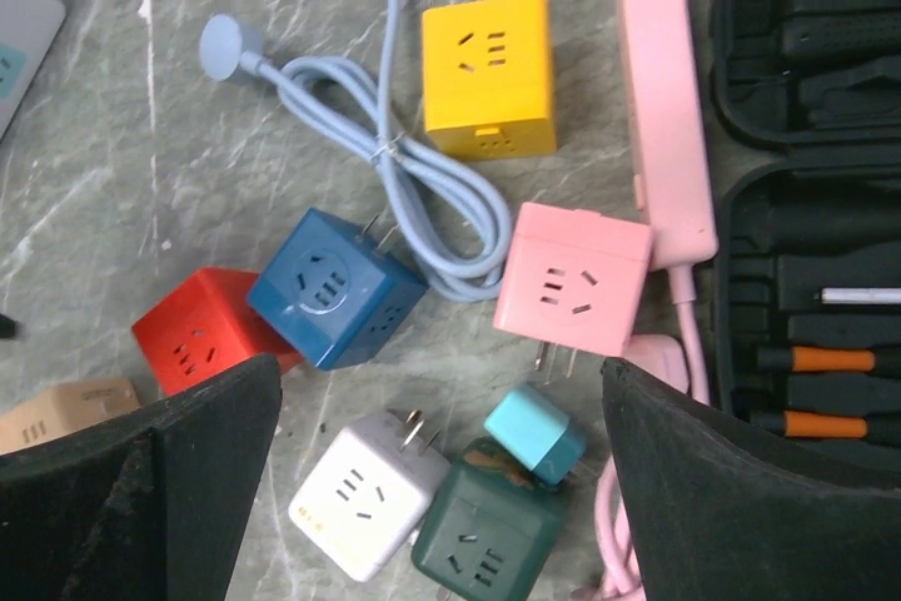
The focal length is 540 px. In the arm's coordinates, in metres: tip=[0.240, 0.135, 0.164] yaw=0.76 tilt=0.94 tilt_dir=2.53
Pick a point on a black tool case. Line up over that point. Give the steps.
Black tool case: pixel (845, 75)
Going straight down, the gripper lands at: (524, 344)
Offset right in the picture ≈ 0.152 m
Offset up in the picture ≈ 0.126 m
Picture right, in the arm's axes = (cos(yaw), sin(yaw)) = (cos(0.76), sin(0.76)) = (0.725, 0.689)
Picture up, in the arm's axes = (-sin(yaw), cos(yaw)) = (-0.689, 0.725)
Move = offset right × picture right + offset up × picture up = 0.152 × (0.725, 0.689) + 0.126 × (-0.689, 0.725) = (0.023, 0.196) m
New position = tip + move = (0.240, 0.135) + (0.023, 0.196) = (0.263, 0.331) m
Length of the move = √(0.023² + 0.196²) = 0.197 m
Lined up before moving (within 0.02 m)? 0.197 ≥ 0.02, so no
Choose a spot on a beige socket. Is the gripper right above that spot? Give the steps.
Beige socket: pixel (75, 406)
Going straight down, the gripper lands at: (524, 344)
Offset right in the picture ≈ -0.254 m
Offset up in the picture ≈ -0.037 m
Picture right, in the arm's axes = (cos(yaw), sin(yaw)) = (cos(0.76), sin(0.76)) = (0.725, 0.689)
Picture up, in the arm's axes = (-sin(yaw), cos(yaw)) = (-0.689, 0.725)
Move = offset right × picture right + offset up × picture up = -0.254 × (0.725, 0.689) + (-0.037) × (-0.689, 0.725) = (-0.159, -0.202) m
New position = tip + move = (0.240, 0.135) + (-0.159, -0.202) = (0.081, -0.067) m
Length of the move = √((-0.159)² + (-0.202)²) = 0.257 m
Lined up (within 0.02 m)? 0.257 ≥ 0.02, so no
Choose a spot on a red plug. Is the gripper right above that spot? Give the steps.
Red plug: pixel (200, 332)
Going straight down, the gripper lands at: (524, 344)
Offset right in the picture ≈ -0.158 m
Offset up in the picture ≈ 0.007 m
Picture right, in the arm's axes = (cos(yaw), sin(yaw)) = (cos(0.76), sin(0.76)) = (0.725, 0.689)
Picture up, in the arm's axes = (-sin(yaw), cos(yaw)) = (-0.689, 0.725)
Move = offset right × picture right + offset up × picture up = -0.158 × (0.725, 0.689) + 0.007 × (-0.689, 0.725) = (-0.119, -0.104) m
New position = tip + move = (0.240, 0.135) + (-0.119, -0.104) = (0.121, 0.031) m
Length of the move = √((-0.119)² + (-0.104)²) = 0.158 m
Lined up (within 0.02 m)? 0.158 ≥ 0.02, so no
